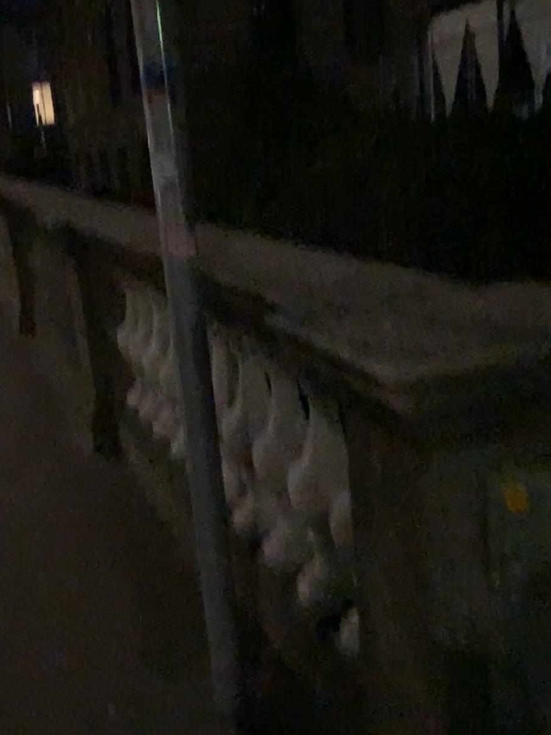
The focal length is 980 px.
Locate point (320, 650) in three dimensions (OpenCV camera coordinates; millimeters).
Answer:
(106, 664, 2283)

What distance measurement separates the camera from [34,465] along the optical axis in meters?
4.20

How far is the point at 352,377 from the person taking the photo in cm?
161

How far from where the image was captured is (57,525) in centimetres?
353

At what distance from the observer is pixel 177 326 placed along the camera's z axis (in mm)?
2029

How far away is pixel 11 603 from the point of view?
116 inches

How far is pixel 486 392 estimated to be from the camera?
1.44 m

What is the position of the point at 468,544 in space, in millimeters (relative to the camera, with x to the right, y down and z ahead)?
(292, 268, 1494)

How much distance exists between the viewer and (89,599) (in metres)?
2.94

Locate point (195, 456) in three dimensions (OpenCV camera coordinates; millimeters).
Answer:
(-172, 192, 2108)

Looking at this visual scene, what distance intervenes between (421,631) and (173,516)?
2065 mm

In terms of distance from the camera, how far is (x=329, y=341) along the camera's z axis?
143 cm

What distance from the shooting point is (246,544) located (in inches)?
111
